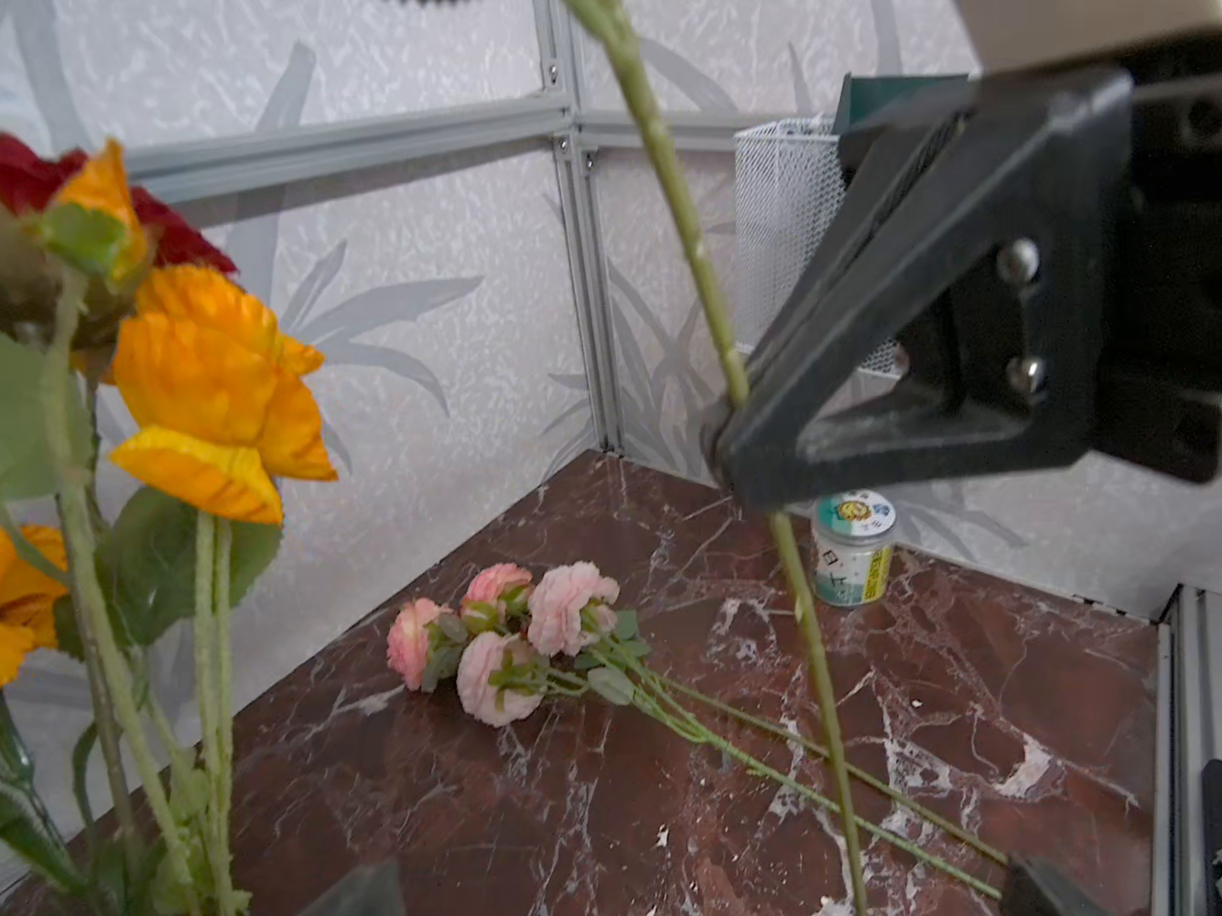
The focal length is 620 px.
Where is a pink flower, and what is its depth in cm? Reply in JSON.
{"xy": [573, 588], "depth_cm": 50.1}
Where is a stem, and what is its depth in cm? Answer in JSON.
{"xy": [60, 402], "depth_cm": 16.8}
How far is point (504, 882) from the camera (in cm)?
43.6
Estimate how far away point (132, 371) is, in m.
0.16
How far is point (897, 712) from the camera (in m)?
0.54
